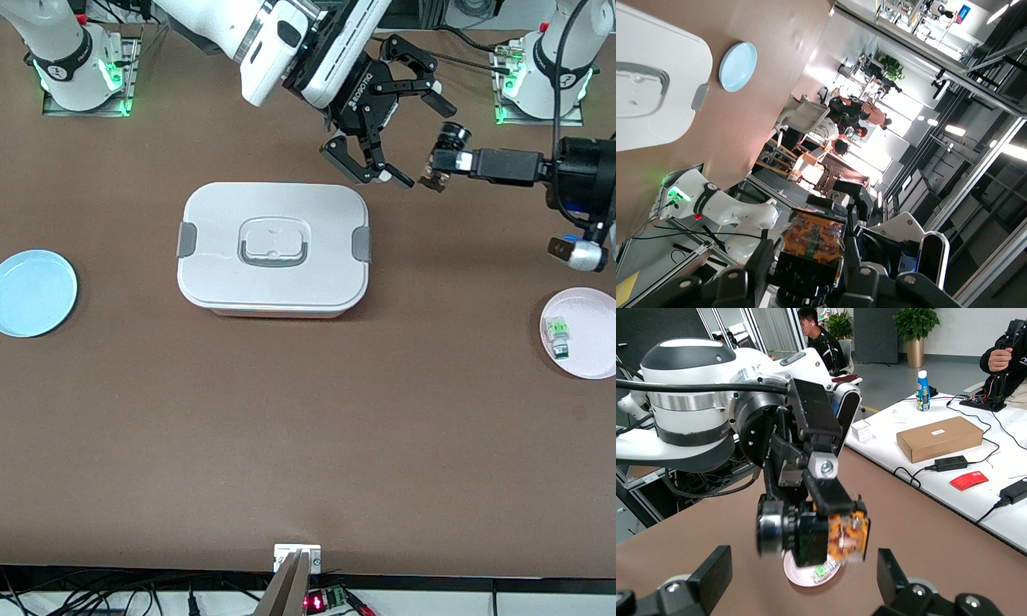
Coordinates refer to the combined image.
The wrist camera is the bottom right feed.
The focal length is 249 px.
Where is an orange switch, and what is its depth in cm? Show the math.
Location: (849, 536)
Edge pixels: (828, 536), (868, 537)
Apparent size = √((868 - 828)² + (537 - 536)²) = 40 px
Real size ≈ 3.2 cm
Depth = focal length · real size / apparent size = 249 · 3.2 / 40 = 19.9 cm
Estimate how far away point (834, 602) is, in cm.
64.8
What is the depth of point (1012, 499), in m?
0.750
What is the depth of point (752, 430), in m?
0.280
